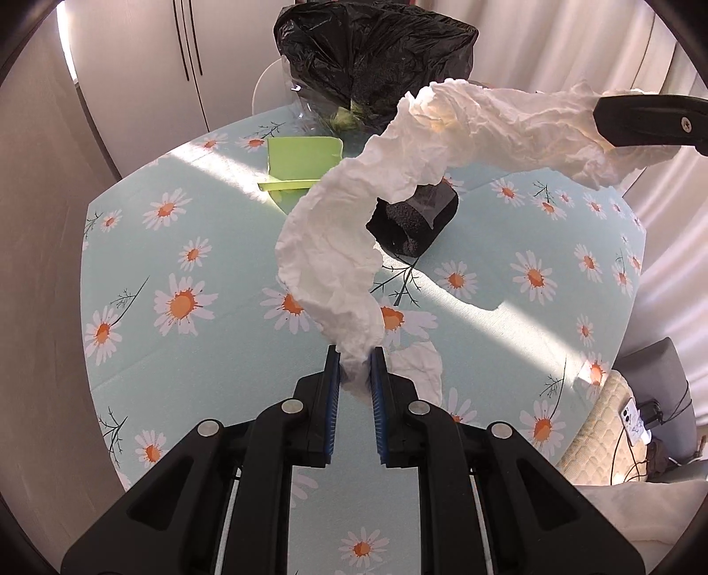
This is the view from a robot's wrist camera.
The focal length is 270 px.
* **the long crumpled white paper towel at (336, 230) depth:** 10.4cm
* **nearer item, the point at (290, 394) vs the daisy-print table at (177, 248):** The point at (290, 394)
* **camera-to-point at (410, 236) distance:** 20.9cm
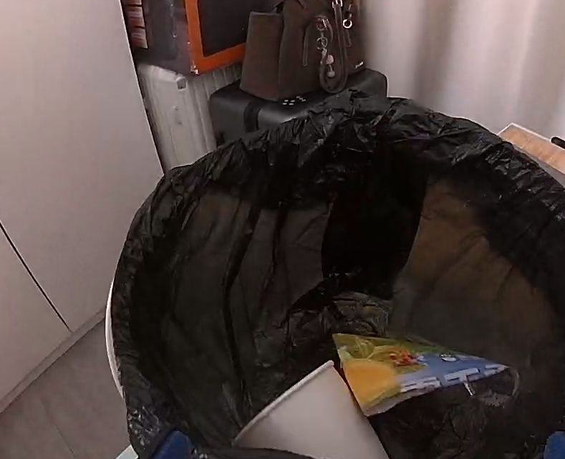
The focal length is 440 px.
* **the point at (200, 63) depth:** 95.7cm
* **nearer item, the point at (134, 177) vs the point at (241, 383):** The point at (241, 383)
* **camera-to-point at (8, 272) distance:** 105.6cm
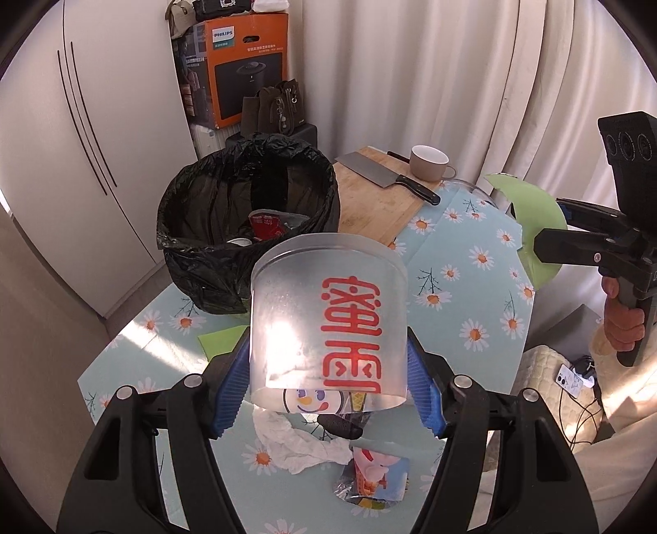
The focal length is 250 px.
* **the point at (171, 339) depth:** 34.7cm
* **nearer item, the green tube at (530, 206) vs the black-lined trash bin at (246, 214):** The green tube
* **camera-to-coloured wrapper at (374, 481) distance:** 21.9cm
